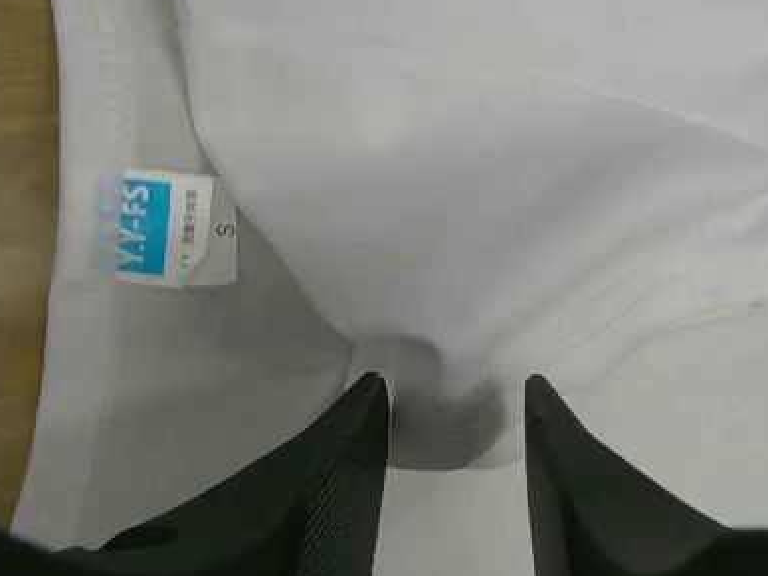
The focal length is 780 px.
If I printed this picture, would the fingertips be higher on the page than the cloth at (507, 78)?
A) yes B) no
B
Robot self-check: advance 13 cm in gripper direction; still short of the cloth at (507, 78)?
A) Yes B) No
B
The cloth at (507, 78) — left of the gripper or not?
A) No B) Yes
A
